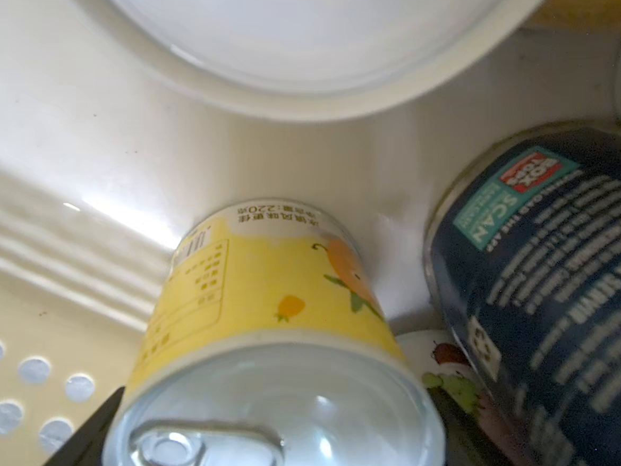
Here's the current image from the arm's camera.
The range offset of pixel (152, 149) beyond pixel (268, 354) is four centimetres.
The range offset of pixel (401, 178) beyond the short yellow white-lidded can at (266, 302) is five centimetres.
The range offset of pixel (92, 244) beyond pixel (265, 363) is five centimetres.
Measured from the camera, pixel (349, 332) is seven centimetres away.
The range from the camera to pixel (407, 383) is seven centimetres.
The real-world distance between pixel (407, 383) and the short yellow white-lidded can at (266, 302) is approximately three centimetres.
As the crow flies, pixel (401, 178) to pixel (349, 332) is seven centimetres.
